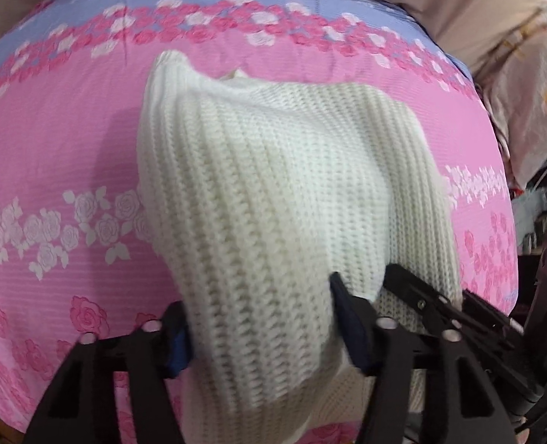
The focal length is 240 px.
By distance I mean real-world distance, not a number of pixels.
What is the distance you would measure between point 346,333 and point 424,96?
385mm

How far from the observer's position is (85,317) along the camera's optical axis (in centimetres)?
12.9

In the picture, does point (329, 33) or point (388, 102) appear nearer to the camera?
point (388, 102)

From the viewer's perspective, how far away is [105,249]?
14.5 centimetres

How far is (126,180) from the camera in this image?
0.518ft

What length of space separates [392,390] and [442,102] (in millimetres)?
458

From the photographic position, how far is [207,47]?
19.9cm

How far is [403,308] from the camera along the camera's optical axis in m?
0.13

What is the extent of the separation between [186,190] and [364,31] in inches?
15.94

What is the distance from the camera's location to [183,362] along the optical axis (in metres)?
0.07

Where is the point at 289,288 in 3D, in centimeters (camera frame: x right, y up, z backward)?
(0.6, -2.5, -8.6)

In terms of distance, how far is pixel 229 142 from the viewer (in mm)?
95

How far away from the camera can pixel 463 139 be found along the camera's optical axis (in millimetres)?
301

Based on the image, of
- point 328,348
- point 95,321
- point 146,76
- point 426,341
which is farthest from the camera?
point 146,76

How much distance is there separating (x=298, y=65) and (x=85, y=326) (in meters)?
0.33

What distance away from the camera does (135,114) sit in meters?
0.17

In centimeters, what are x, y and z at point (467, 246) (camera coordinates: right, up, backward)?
(27.6, -3.6, -25.2)

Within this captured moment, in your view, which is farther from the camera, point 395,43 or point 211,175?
point 395,43

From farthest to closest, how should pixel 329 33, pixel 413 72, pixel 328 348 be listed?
1. pixel 413 72
2. pixel 329 33
3. pixel 328 348

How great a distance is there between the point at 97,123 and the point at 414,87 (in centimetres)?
42.4

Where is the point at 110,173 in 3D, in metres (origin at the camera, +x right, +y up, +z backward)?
(-0.130, 0.039, -0.155)

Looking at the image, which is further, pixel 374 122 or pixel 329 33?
pixel 329 33

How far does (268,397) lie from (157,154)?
0.375 feet
